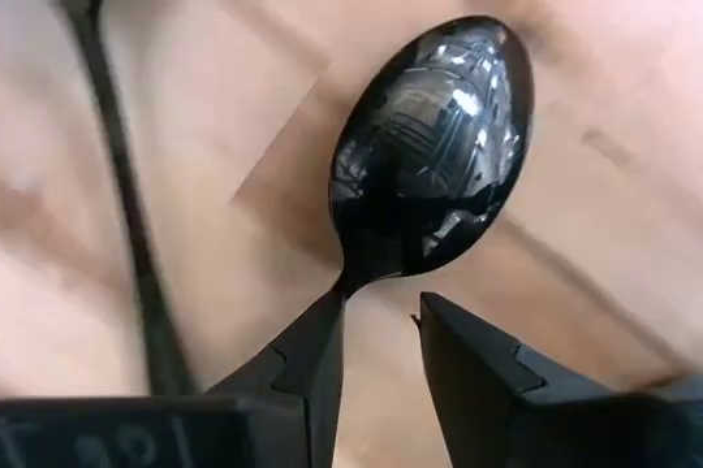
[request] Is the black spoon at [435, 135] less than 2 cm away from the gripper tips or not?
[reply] No.
